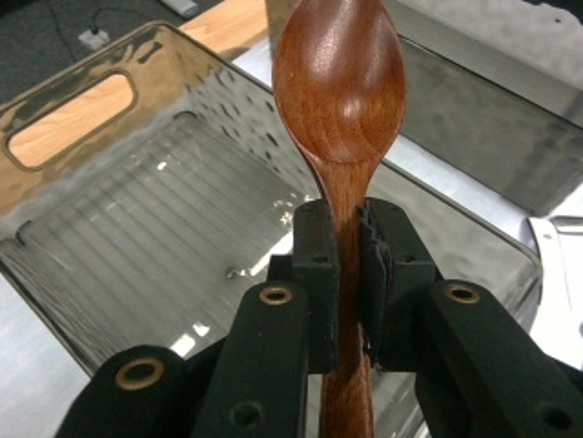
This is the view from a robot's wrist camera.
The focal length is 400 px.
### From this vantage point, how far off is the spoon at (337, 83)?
4.1 inches.

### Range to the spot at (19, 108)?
8.7 inches.

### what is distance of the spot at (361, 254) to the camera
3.5 inches.

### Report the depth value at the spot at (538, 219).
10.1 inches.

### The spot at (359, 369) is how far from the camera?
3.3 inches.

